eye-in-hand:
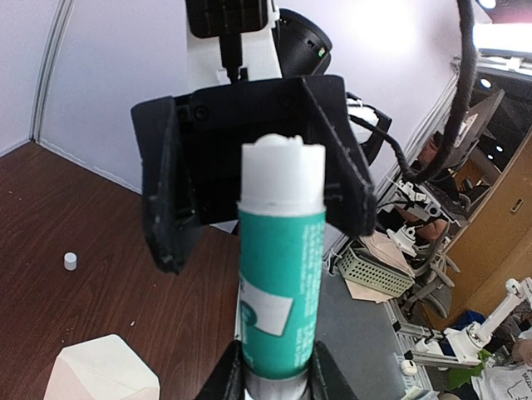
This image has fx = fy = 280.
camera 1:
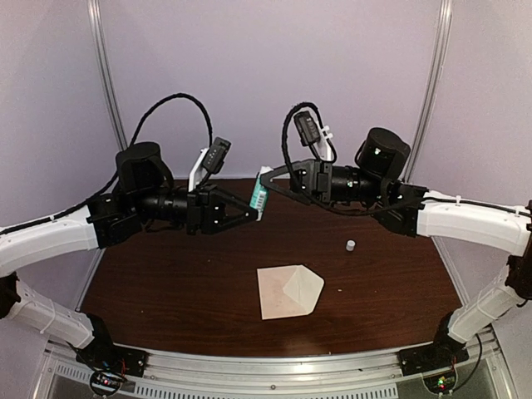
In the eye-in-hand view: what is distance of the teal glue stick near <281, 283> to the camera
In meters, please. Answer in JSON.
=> {"estimate_m": 0.067}
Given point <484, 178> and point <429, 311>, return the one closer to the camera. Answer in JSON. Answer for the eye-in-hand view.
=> {"estimate": "point <429, 311>"}
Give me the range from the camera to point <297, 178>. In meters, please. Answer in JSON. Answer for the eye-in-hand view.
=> {"estimate_m": 0.062}
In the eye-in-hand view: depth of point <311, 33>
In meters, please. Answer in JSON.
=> {"estimate_m": 0.181}
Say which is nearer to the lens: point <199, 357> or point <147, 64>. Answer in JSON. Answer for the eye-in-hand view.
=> {"estimate": "point <199, 357>"}
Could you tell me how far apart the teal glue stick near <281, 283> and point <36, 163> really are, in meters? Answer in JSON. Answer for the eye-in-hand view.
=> {"estimate_m": 0.790}
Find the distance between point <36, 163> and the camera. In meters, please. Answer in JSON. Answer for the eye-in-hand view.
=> {"estimate_m": 0.540}
